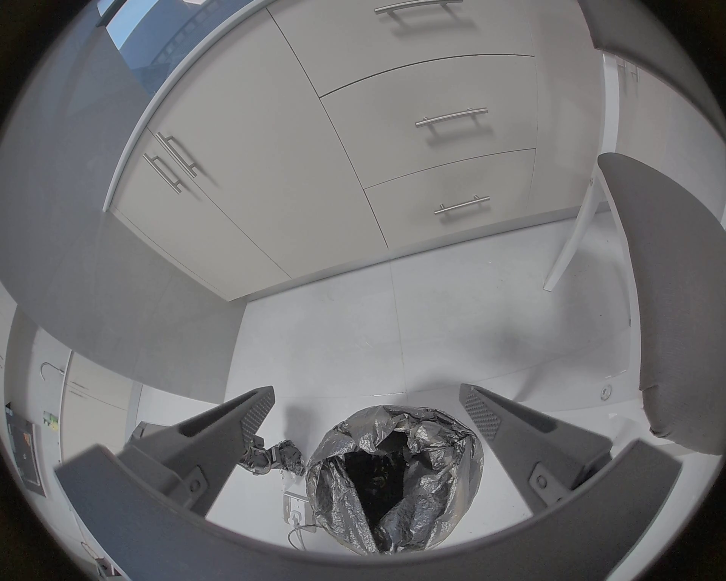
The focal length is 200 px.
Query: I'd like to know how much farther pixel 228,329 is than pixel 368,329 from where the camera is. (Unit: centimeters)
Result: 18.7 cm.
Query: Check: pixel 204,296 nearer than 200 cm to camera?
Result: Yep.
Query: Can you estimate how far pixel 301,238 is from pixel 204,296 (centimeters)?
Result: 56.9 cm.
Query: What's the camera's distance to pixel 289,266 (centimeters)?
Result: 66.4 cm.
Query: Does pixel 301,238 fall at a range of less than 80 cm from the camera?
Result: Yep.
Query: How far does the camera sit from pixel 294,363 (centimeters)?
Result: 65.3 cm.
